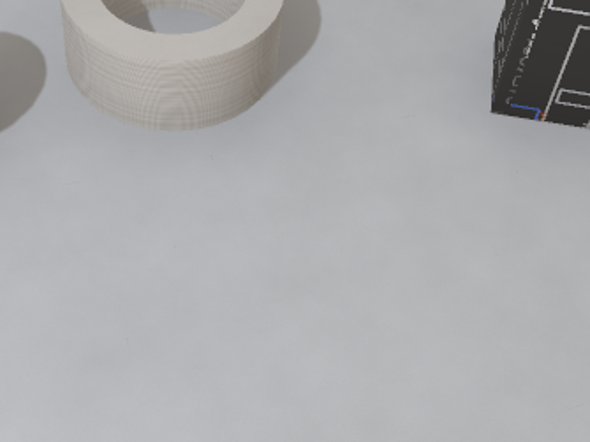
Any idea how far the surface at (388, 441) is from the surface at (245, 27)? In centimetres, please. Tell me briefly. ~21.1cm
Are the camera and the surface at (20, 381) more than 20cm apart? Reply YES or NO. YES
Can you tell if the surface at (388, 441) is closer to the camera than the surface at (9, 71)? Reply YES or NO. YES
